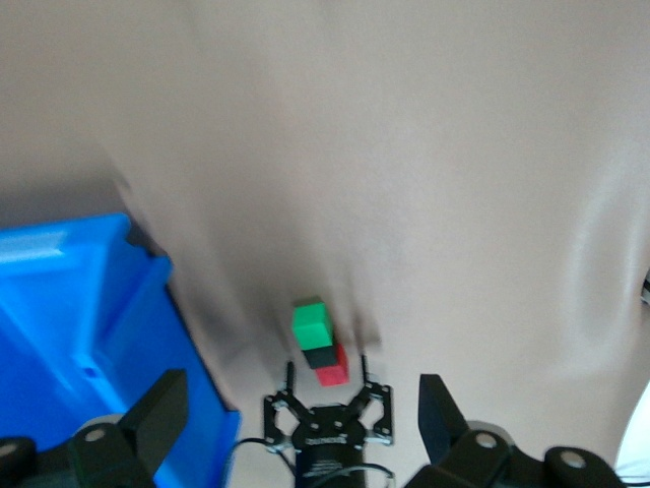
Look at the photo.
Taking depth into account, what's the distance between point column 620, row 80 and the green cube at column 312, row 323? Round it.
34cm.

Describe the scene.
A black robotic gripper is near a few small colored blocks on a pale, slightly wrinkled surface. A large blue plastic bin is on the left, and other black mechanical parts show along the bottom edge. Something white is partly visible at the right edge.

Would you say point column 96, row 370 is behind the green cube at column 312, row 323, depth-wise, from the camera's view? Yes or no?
No.

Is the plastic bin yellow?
No, it's blue.

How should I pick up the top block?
Grip it gently by two opposite sides and lift slowly so the other blocks aren't knocked over.

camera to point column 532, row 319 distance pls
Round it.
44cm.

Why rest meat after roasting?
So it keeps more of its juices.

